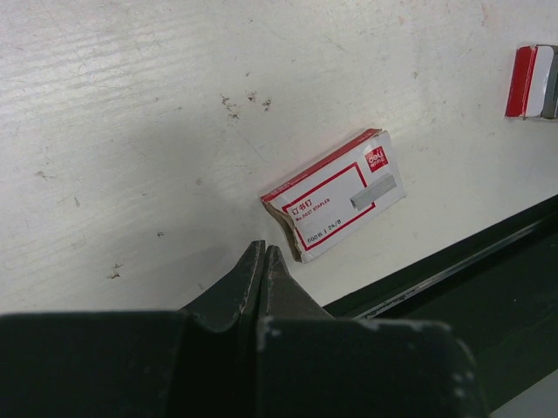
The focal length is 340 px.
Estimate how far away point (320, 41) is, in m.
0.15
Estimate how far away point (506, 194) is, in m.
0.22
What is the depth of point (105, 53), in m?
0.13
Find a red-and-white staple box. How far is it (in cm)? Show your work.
Pixel: (336, 196)
Edge pixels: (282, 227), (395, 158)
Size in pixels = sqrt((395 - 282)^2 + (227 - 158)^2) = 132 px
Actual size ≈ 6.6 cm
Depth = focal length * actual size / size in pixels = 340 * 6.6 / 132 = 17.0 cm
